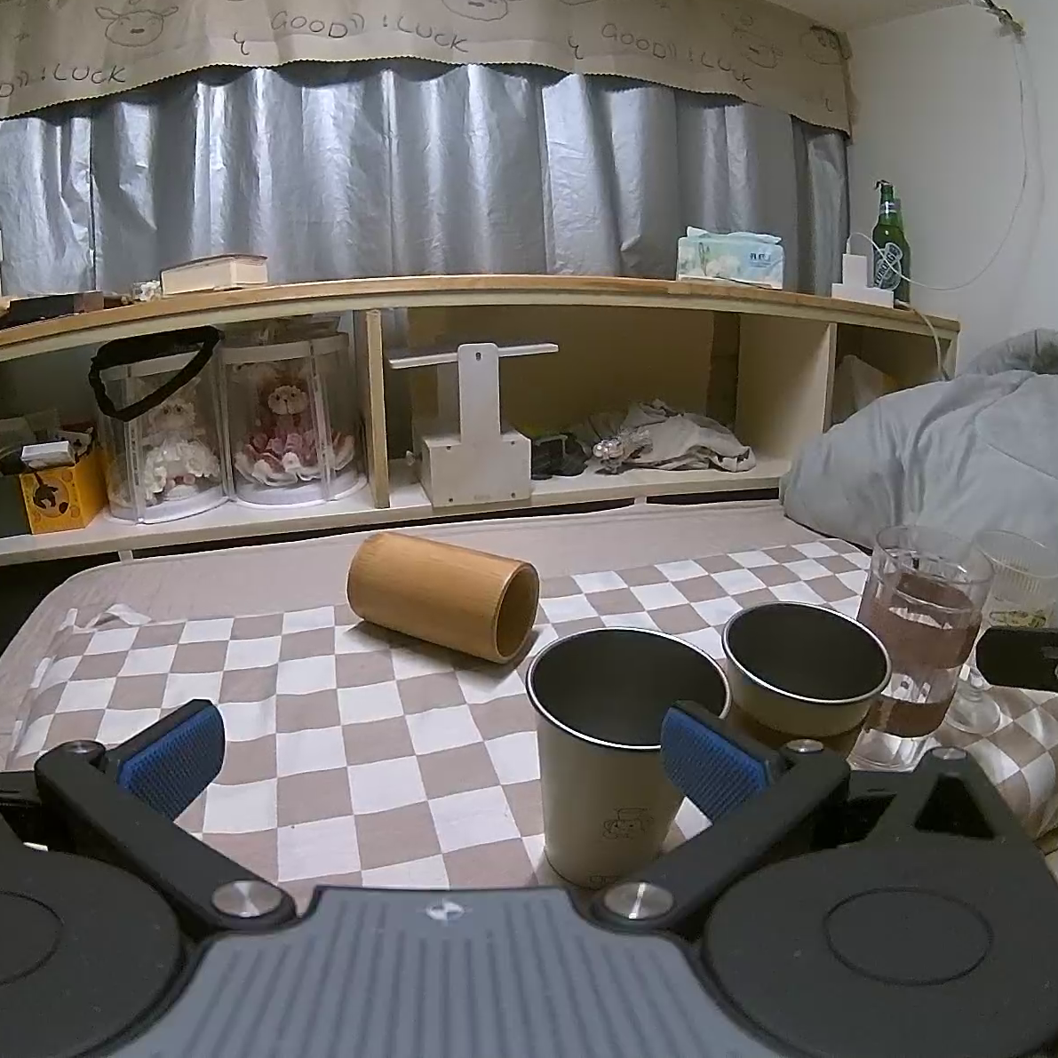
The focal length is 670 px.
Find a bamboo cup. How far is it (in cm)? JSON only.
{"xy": [471, 602], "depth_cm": 42.4}
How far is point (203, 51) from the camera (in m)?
0.770
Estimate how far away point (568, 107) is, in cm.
94.4
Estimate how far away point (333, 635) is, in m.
0.484
